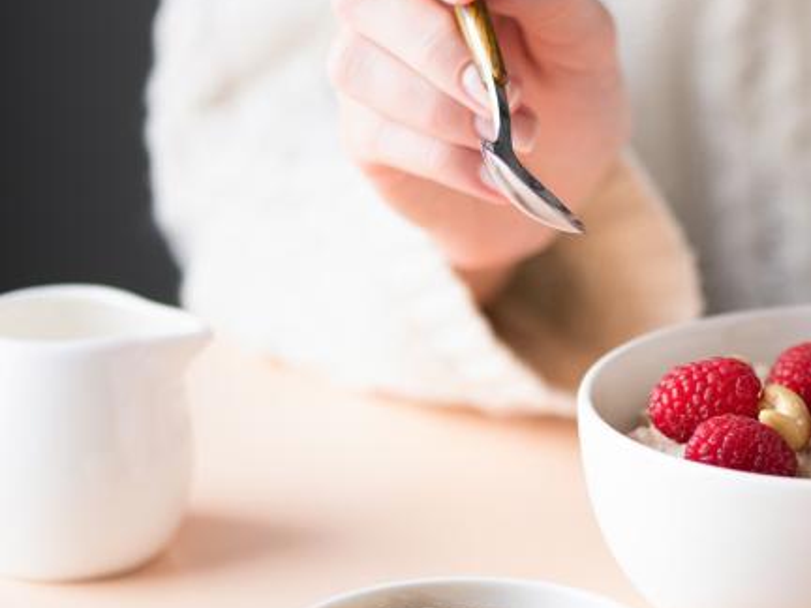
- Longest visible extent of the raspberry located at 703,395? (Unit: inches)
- 0.9 inches
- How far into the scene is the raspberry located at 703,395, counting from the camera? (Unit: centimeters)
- 57.0 centimeters
